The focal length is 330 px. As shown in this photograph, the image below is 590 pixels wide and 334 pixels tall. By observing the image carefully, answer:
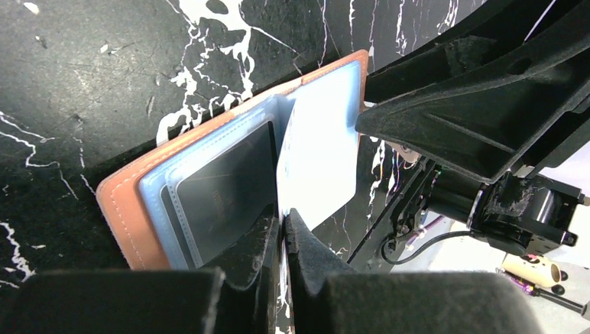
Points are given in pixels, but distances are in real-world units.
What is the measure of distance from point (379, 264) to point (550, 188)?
0.20m

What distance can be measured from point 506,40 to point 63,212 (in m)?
0.21

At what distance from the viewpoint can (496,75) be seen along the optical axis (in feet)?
0.48

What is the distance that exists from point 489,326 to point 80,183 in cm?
10.7

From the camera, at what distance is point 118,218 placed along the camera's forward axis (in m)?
0.10

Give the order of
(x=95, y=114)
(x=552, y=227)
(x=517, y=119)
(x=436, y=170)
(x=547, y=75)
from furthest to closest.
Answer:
(x=436, y=170) > (x=552, y=227) > (x=517, y=119) > (x=547, y=75) > (x=95, y=114)

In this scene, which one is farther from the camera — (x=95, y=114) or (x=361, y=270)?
(x=361, y=270)

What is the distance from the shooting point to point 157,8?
0.10 m

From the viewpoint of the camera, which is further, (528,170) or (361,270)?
(361,270)

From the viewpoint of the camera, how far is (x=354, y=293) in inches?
1.27

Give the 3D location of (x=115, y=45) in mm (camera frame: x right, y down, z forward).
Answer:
(-52, -35, 94)

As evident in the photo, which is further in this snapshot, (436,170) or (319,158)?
(436,170)

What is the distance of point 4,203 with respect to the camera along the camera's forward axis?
8.3 centimetres

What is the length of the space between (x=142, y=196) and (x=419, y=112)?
0.14 meters

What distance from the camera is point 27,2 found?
0.08 metres

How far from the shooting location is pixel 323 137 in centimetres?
18.0

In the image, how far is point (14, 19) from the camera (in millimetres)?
75

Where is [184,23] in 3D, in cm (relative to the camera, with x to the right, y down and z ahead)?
(-3.7, -4.7, 10.8)

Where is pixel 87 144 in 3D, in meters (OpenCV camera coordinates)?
(-0.062, -0.007, 0.096)

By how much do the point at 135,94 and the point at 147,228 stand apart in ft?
0.15

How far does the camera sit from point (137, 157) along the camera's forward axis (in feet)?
0.36

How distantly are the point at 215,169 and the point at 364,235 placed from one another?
22.3 cm

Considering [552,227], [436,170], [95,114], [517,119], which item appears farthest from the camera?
[436,170]
